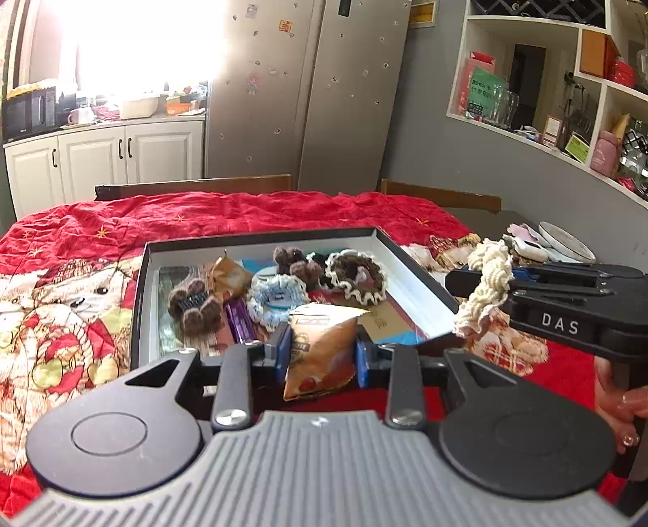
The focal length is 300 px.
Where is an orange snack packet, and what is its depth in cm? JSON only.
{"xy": [319, 353], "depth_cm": 12.7}
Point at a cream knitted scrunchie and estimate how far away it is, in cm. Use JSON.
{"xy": [488, 284], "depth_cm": 14.5}
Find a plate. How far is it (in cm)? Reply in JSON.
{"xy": [567, 241], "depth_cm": 65.2}
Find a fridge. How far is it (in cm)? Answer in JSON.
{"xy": [308, 92], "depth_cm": 122.8}
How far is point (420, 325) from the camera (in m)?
0.317
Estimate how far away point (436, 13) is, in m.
1.063
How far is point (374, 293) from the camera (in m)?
0.335
